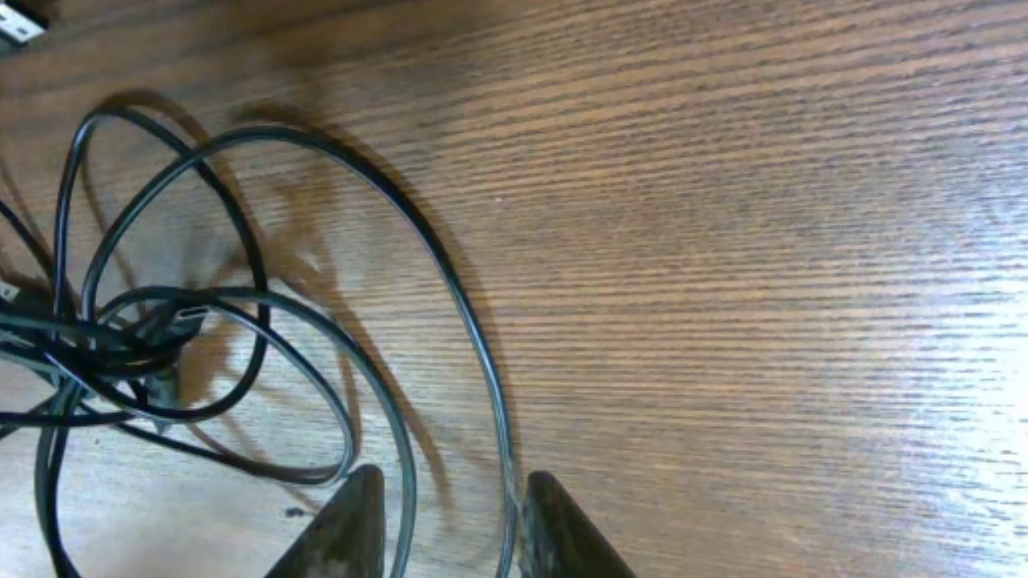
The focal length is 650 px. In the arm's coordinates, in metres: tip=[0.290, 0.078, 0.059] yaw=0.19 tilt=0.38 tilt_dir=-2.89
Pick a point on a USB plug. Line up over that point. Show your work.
USB plug: at (0, 24)
Spot straight below the gripper: (571, 290)
Offset right in the picture ≈ -0.162 m
Offset up in the picture ≈ 0.055 m
Picture right, in the arm's axes = (cos(yaw), sin(yaw)) = (cos(0.19), sin(0.19)) = (0.982, 0.189)
Picture up, in the arm's axes = (-sin(yaw), cos(yaw)) = (-0.189, 0.982)
Move = offset right × picture right + offset up × picture up = -0.162 × (0.982, 0.189) + 0.055 × (-0.189, 0.982) = (-0.169, 0.023) m
Goal = tip + move = (0.290, 0.078) + (-0.169, 0.023) = (0.121, 0.101) m
Length of the move = √((-0.169)² + 0.023²) = 0.171 m
Already lined up (within 0.02 m)? 0.171 ≥ 0.02, so no
